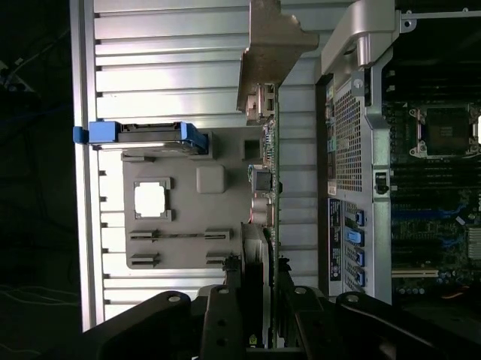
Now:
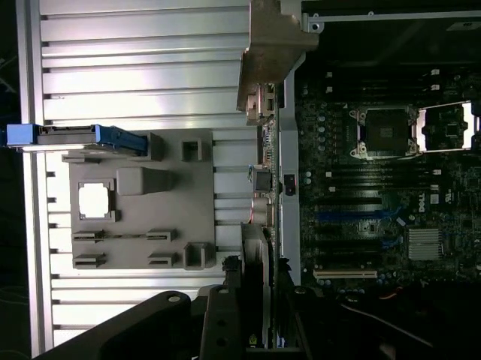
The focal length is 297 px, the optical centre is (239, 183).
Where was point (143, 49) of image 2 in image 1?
[198, 47]
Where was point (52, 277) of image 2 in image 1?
[104, 276]
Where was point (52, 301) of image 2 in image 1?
[104, 301]
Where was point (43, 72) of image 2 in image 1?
[96, 70]
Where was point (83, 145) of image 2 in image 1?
[163, 143]
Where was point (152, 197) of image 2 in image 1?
[208, 196]
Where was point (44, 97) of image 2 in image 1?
[97, 96]
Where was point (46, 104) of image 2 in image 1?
[98, 102]
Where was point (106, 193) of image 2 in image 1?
[162, 192]
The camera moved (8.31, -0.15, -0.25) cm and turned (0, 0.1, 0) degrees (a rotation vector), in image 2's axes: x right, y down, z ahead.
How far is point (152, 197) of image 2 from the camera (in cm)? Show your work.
Match in image 1: (208, 196)
Lens distortion: small
With the camera's turn undone = (208, 196) rotated by (0, -0.1, 0) degrees = (207, 196)
Shift in x = 207 - 152 = 55 px
Pixels from centre = 207 - 239 = -32 px
Depth = (focal length * move right - pixels from centre * move ahead) / shift = (297 * 8.31 - (-32) * (-0.25)) / 55 = (2468.07 - 8) / 55 = 2460.07 / 55 = 44.7 cm
